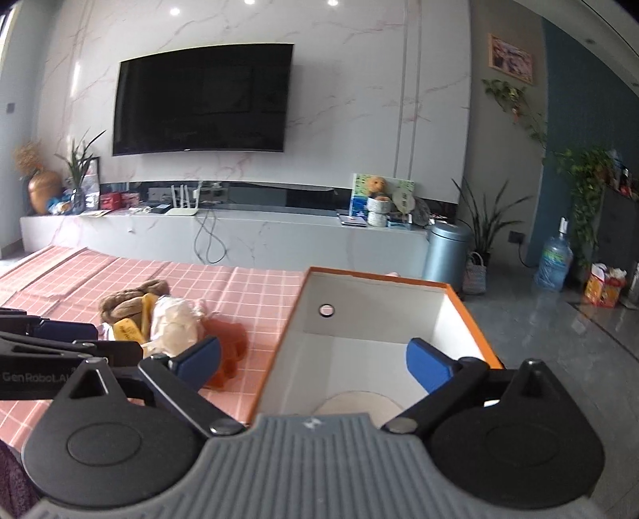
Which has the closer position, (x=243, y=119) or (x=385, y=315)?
(x=385, y=315)

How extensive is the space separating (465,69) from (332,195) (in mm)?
1331

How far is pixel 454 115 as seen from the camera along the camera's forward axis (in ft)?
5.381

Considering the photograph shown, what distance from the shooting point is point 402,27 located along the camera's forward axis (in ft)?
4.654

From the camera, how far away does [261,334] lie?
0.457 m

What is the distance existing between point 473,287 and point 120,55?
291.0 cm

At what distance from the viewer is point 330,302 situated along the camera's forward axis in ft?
1.461

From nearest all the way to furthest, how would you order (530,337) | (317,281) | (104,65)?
(317,281), (530,337), (104,65)

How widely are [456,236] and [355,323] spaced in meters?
1.226

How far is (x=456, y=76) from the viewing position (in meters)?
1.537

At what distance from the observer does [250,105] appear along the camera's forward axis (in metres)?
1.534

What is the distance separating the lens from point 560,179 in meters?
1.749

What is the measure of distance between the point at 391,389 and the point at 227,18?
2.177m

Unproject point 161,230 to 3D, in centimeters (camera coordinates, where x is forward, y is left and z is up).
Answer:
(162.9, 92.7, 23.3)

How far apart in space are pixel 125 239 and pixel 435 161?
2.074 metres

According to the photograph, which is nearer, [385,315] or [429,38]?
[385,315]

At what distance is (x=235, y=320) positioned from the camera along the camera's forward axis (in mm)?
487

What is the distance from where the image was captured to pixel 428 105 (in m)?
1.625

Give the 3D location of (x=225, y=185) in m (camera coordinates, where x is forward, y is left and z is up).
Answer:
(1.808, 0.576, 0.539)

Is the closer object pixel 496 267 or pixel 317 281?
pixel 317 281

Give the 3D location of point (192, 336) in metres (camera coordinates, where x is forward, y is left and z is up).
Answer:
(0.312, 0.138, -0.075)

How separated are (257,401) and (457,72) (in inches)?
86.23

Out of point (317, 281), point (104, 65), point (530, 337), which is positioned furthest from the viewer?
point (104, 65)
